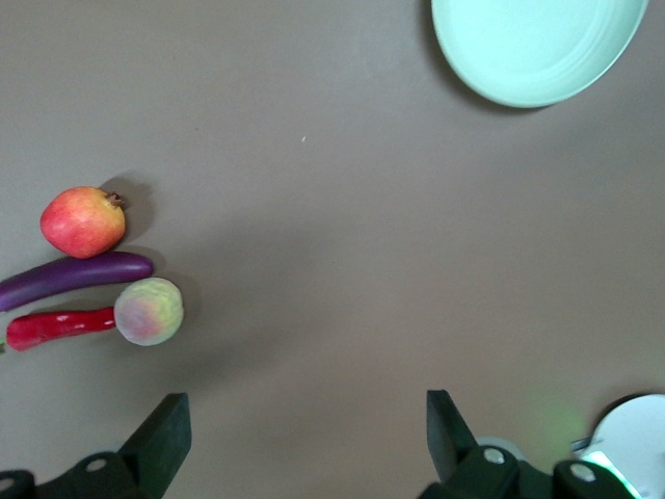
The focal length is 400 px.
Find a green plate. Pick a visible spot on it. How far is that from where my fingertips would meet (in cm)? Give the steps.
Where the fingertips would meet: at (308, 397), depth ≈ 16.4 cm
Green plate: at (523, 52), depth ≈ 44.0 cm
Forward = object depth - fingertip depth = 44.0 - 16.4 = 27.6 cm
Right of the fingertips ≈ 21.9 cm
Down from the fingertips ≈ -27.9 cm
Total distance = sqrt(forward^2 + right^2 + down^2) = sqrt(27.6^2 + 21.9^2 + (-27.9)^2) = 44.9 cm
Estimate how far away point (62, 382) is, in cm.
53.2
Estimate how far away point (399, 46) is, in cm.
43.9
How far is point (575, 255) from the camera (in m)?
0.511
